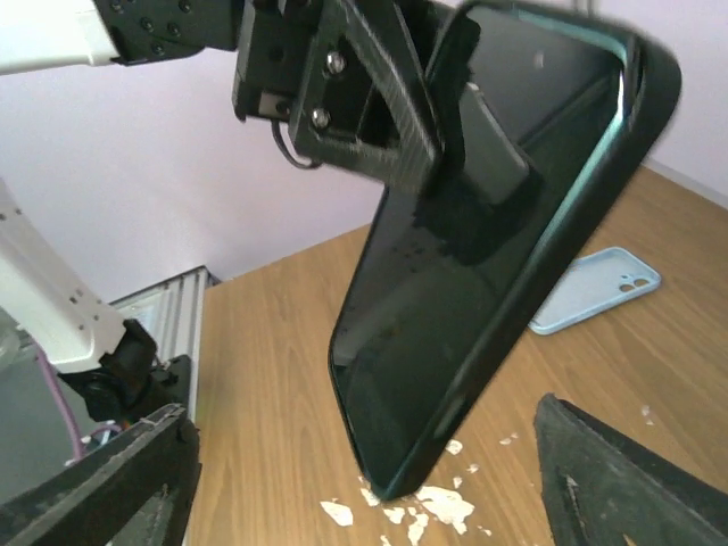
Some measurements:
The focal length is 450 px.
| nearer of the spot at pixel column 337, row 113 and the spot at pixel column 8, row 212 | The spot at pixel column 337, row 113. |
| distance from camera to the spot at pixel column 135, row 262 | 76.6 centimetres. |
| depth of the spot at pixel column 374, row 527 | 38.7 centimetres. |
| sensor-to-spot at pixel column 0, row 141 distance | 61.1 centimetres. |
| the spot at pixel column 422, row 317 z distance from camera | 14.1 centimetres. |
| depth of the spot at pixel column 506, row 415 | 42.7 centimetres. |
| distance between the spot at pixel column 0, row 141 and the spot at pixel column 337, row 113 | 67.2 centimetres. |
